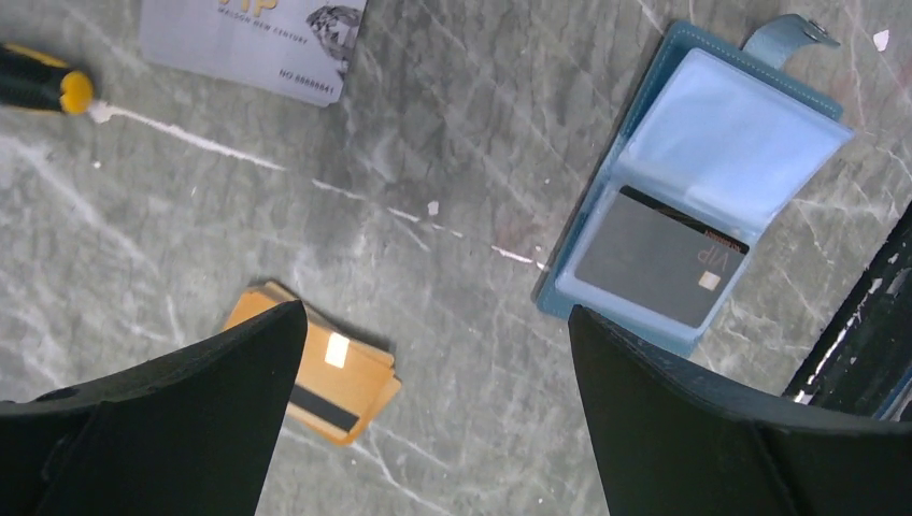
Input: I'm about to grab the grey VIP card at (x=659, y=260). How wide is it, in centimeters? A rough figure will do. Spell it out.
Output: five centimetres
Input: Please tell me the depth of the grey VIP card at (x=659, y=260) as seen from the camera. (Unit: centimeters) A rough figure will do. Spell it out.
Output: twenty-five centimetres
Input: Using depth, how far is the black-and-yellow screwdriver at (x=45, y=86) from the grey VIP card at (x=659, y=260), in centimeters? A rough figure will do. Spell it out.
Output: twenty-nine centimetres
